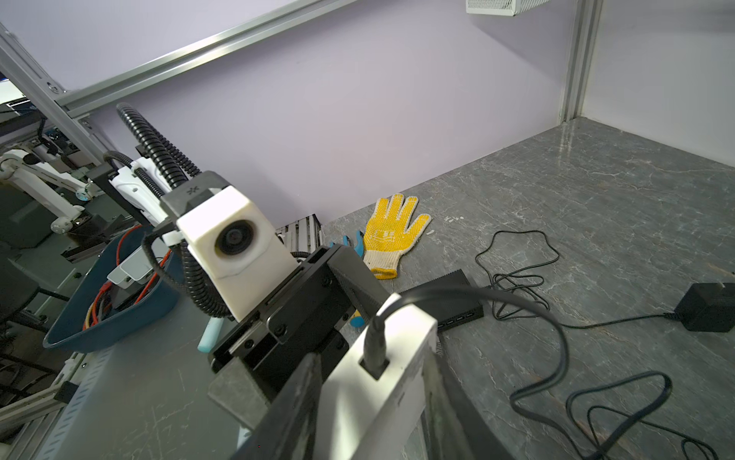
Using the gripper's own axes, the move from the fingertips to the black plug at x=376, y=339 is 0.1 in to the right, 0.4 in up and 0.1 in forward.
